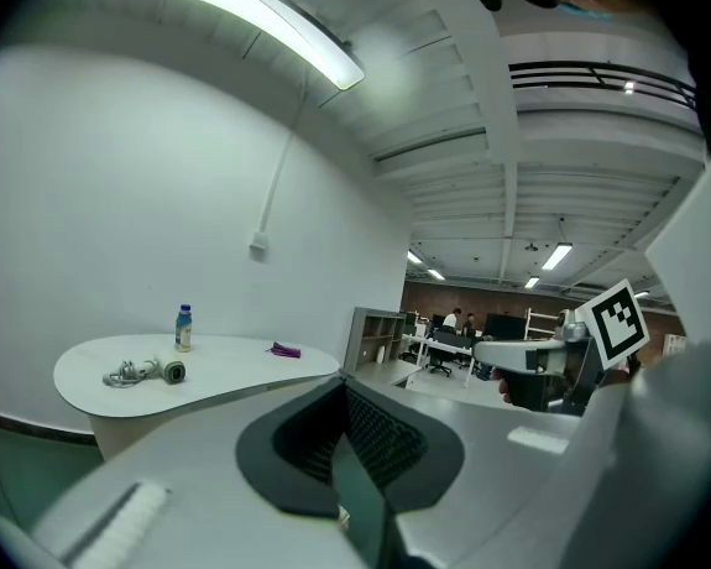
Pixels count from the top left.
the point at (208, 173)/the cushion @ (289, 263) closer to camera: cushion not found
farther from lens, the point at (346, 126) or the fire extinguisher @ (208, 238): no fire extinguisher in this image
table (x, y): (210, 382)
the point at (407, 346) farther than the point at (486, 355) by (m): 4.8
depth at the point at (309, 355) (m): 1.0
